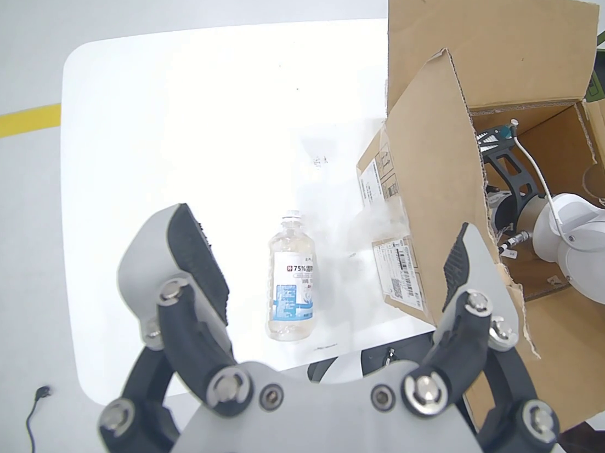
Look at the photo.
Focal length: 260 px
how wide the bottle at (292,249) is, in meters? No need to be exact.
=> Approx. 0.06 m.
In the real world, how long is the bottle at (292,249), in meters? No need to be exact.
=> Approx. 0.18 m.
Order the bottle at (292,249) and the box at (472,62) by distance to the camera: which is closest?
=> The box.
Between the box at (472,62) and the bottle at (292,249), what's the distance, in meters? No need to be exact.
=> Approx. 0.32 m.
